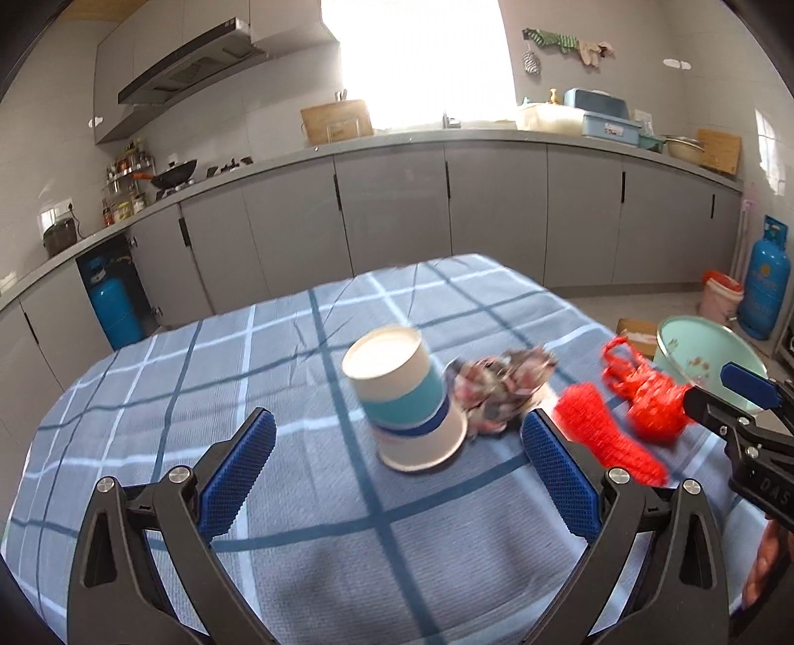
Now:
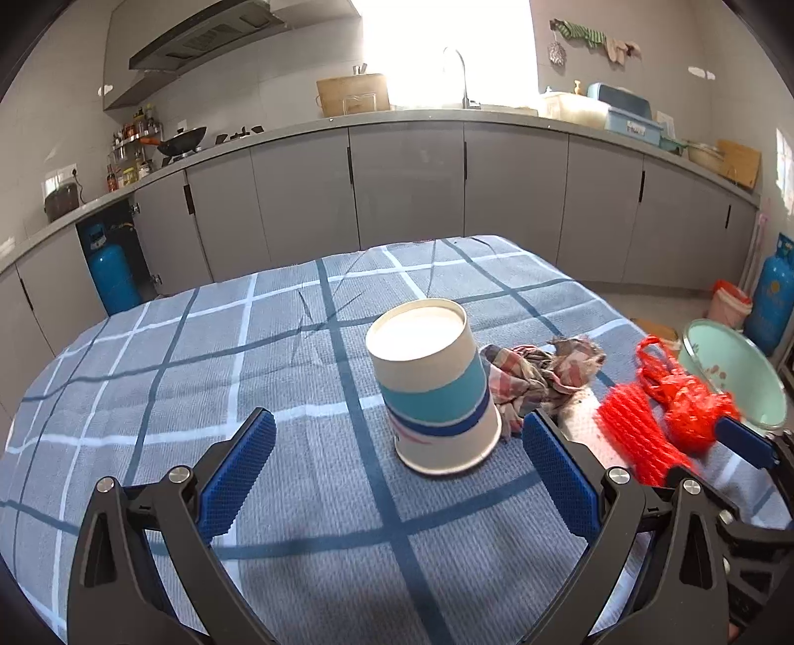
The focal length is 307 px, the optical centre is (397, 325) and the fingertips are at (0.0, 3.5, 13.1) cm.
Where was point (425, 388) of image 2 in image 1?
[390, 398]
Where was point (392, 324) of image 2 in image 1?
[362, 350]
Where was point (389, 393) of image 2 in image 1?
[366, 405]
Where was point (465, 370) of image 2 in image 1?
[421, 382]
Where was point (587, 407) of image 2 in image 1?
[548, 407]
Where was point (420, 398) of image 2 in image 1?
[387, 406]
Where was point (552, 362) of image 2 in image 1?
[508, 370]
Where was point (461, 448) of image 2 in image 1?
[429, 447]
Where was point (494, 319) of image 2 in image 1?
[468, 335]
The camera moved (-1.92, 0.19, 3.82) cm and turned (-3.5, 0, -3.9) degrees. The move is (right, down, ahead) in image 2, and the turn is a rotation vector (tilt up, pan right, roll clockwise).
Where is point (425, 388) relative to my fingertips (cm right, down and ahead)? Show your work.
Same point in image 1: (390, 398)
Lens distortion: small
Corrected for the turn = (390, 398) rotated by (3.5, 0, 3.9) degrees = (386, 378)
Parallax in x = 386 - 425 = -39 px
Pixels from centre = 386 - 397 = -11 px
Depth = (focal length * move right - pixels from centre * move ahead) / parallax = (307 * (-1.92) - (-11) * 3.82) / (-39) = (-589.44 - (-42.02)) / (-39) = -547.42 / (-39) = 14.0 cm
Right of the camera = (x - centre x) * depth / focal length = (425 - 397) * 14.0 / 307 = 1.3 cm
Down from the camera = (y - centre y) * depth / focal length = (388 - 325) * 14.0 / 307 = 2.9 cm
Offset = (right, down, depth) - fingertips = (1.3, 2.9, 14.0) - (0.0, 3.5, 13.1) = (1.3, -0.6, 0.9) cm
Is that point where the fingertips would close? maybe
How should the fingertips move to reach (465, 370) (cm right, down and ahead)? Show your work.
Same point in image 1: (421, 382)
Lens distortion: small
Corrected for the turn = (421, 382) rotated by (3.5, 0, 3.9) degrees = (418, 364)
Parallax in x = 418 - 465 = -47 px
Pixels from centre = 418 - 397 = 21 px
Depth = (focal length * move right - pixels from centre * move ahead) / parallax = (307 * (-1.92) - 21 * 3.82) / (-47) = (-589.44 - 80.22) / (-47) = -669.66 / (-47) = 14.2 cm
Right of the camera = (x - centre x) * depth / focal length = (465 - 397) * 14.2 / 307 = 3.1 cm
Down from the camera = (y - centre y) * depth / focal length = (370 - 325) * 14.2 / 307 = 2.1 cm
Offset = (right, down, depth) - fingertips = (3.1, 2.1, 14.2) - (0.0, 3.5, 13.1) = (3.1, -1.4, 1.1) cm
Is that point where the fingertips would close? maybe
